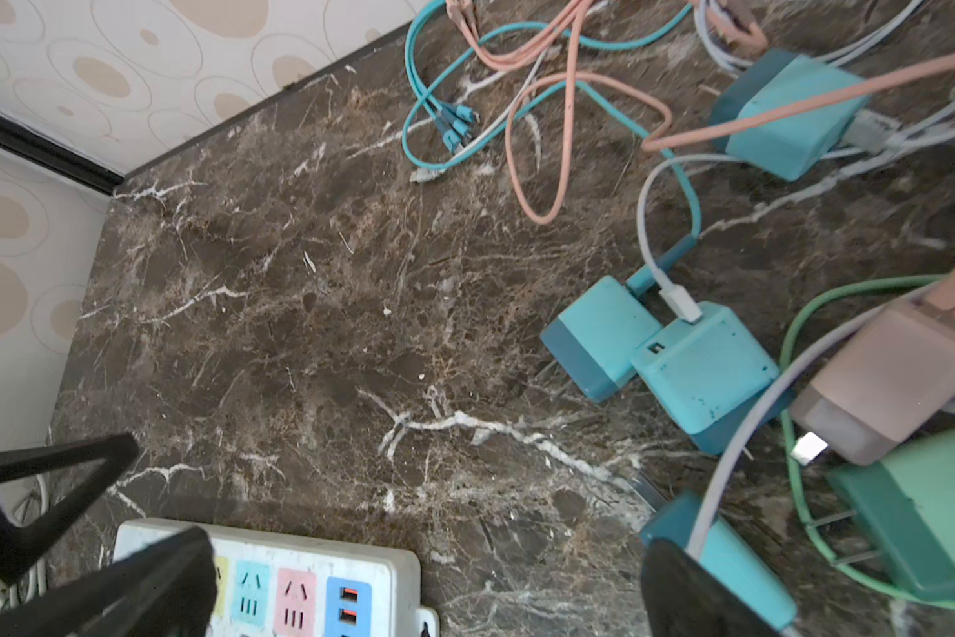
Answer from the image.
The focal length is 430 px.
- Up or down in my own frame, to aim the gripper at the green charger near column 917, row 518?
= down
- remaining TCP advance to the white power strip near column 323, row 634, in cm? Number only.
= 8.2
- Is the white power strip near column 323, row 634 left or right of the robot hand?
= left
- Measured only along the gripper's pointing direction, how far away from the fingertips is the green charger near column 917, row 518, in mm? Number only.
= 35
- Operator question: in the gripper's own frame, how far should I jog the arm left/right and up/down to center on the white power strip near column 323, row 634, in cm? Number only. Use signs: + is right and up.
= [-5.8, -17.3]
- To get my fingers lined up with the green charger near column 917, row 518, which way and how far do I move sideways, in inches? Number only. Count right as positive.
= +6.4
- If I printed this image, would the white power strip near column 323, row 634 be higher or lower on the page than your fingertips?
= lower
